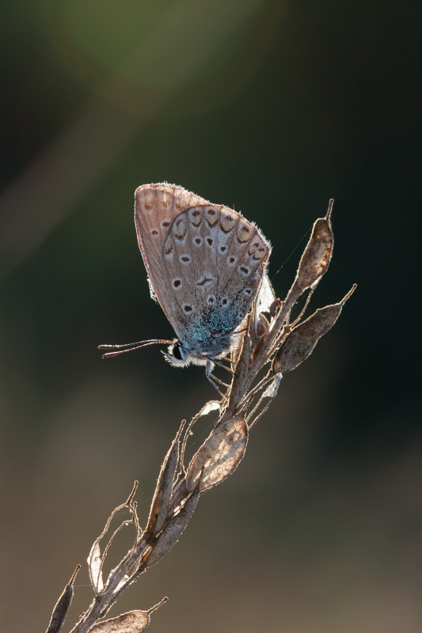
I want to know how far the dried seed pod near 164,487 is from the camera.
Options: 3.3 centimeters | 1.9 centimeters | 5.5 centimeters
5.5 centimeters
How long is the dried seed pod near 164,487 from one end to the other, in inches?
0.4 inches
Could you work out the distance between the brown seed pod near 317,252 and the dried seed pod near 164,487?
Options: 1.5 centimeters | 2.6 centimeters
2.6 centimeters
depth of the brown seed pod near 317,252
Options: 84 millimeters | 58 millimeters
58 millimeters
